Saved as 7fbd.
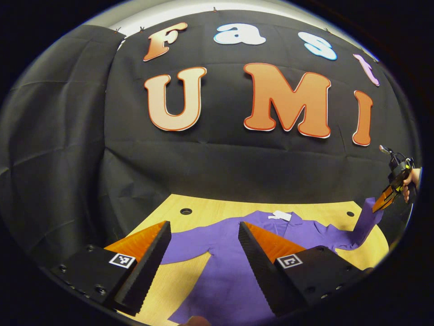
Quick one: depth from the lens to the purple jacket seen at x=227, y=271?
31 cm.
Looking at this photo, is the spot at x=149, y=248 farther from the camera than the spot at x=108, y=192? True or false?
False.
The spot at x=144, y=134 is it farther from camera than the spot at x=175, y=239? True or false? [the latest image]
True.
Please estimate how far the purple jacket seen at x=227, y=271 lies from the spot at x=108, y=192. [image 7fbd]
87 cm.
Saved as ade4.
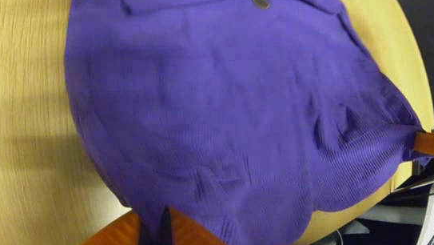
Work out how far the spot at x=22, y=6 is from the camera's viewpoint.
19 cm.
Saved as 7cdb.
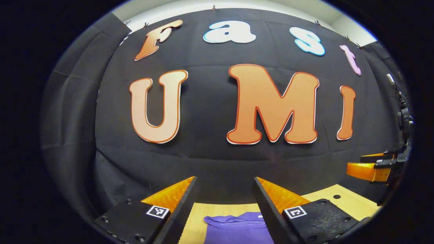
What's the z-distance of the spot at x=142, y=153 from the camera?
52 cm.
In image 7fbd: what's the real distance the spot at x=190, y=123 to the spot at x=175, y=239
55 cm.
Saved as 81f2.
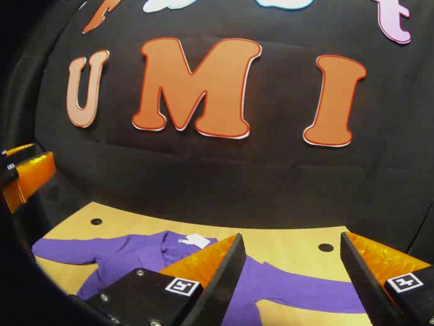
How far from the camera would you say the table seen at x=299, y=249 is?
54 cm.
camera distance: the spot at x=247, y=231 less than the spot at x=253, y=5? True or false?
False.
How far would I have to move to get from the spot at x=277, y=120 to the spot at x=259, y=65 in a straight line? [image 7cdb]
25 cm.
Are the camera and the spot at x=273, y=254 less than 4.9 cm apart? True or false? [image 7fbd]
False.
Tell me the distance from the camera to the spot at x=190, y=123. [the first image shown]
62 cm.
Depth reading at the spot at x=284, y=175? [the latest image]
58 cm.
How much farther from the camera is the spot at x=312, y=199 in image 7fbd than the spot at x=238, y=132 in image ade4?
37 cm.
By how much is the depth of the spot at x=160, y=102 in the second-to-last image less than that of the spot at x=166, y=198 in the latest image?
22 cm.
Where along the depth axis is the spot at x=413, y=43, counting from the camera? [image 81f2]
30 cm.
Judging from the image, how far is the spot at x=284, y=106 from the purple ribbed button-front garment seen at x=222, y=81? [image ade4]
9 cm.
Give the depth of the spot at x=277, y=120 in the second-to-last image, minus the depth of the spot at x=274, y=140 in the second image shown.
11 cm.
